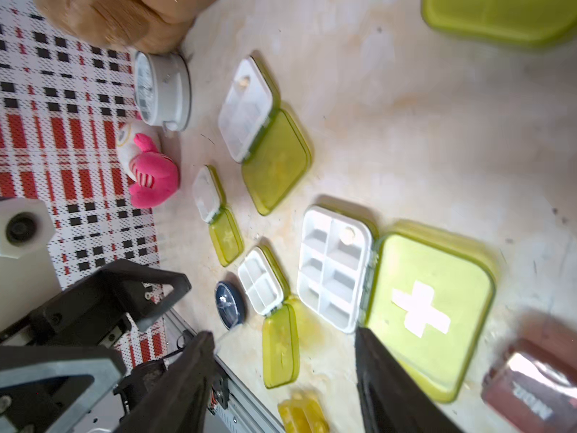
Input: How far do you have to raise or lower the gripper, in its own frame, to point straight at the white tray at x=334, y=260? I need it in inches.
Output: It's 1.3 inches down.
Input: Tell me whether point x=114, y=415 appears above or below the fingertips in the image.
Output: In the image, point x=114, y=415 is below the fingertips.
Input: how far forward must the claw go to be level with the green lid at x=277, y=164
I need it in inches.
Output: 7.6 inches from the fingertips.
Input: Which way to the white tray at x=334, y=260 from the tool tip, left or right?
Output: Pretty sure it's right.
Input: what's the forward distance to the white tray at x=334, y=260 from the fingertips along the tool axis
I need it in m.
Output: Roughly 0.099 meters.
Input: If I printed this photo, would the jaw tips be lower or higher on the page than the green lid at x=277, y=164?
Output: In the photo, the jaw tips appear lower than the green lid at x=277, y=164.
